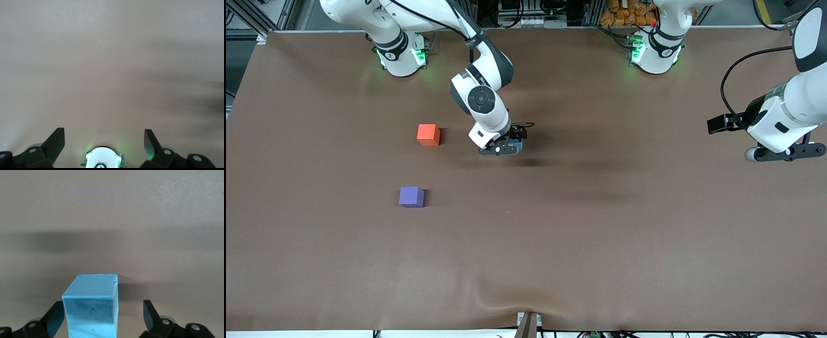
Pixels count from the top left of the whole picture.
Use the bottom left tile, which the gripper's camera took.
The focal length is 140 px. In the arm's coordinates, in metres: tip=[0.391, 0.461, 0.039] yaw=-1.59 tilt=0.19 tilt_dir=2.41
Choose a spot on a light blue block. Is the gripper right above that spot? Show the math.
Light blue block: pixel (91, 306)
Where the gripper would land: (103, 303)
Gap right in the picture: about -0.005 m
Gap up in the picture: about 0.018 m, ignoring height (the point only appears below the landing spot because of the viewpoint)
Picture right, in the arm's axes = (cos(yaw), sin(yaw)) = (cos(-1.59), sin(-1.59)) = (-0.019, -1.000)
Picture up, in the arm's axes = (-sin(yaw), cos(yaw)) = (1.000, -0.019)
Move = gap right * picture right + gap up * picture up = -0.005 * (-0.019, -1.000) + 0.018 * (1.000, -0.019) = (0.018, 0.005) m
Target = tip + move = (0.391, 0.461) + (0.018, 0.005) = (0.409, 0.466) m
Length of the move = sqrt(0.018^2 + 0.005^2) = 0.019 m
Lined up (within 0.02 m)? 0.019 < 0.02, so yes
